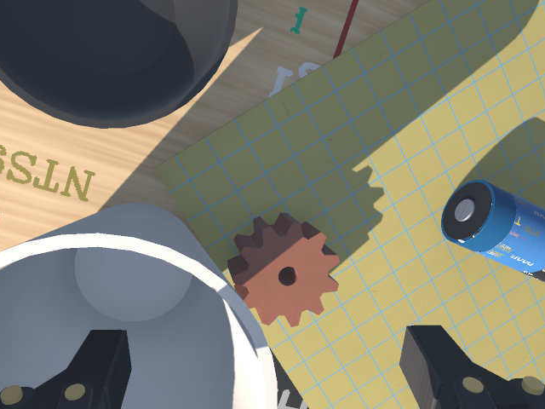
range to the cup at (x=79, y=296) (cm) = 19.8
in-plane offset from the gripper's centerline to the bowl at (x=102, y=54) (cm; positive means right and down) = -6.6, -7.7
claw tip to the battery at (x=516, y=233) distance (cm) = 13.8
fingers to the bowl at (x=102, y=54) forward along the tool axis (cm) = 9.5
